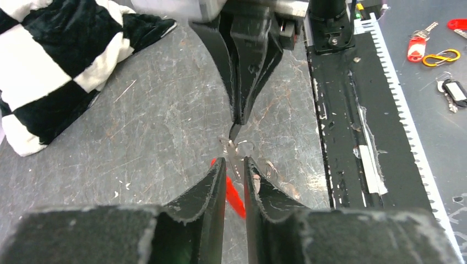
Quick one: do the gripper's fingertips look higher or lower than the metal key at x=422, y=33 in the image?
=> lower
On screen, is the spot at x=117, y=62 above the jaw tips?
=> yes
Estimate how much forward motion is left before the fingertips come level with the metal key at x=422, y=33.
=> 30.1 centimeters
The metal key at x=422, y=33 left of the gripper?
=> no
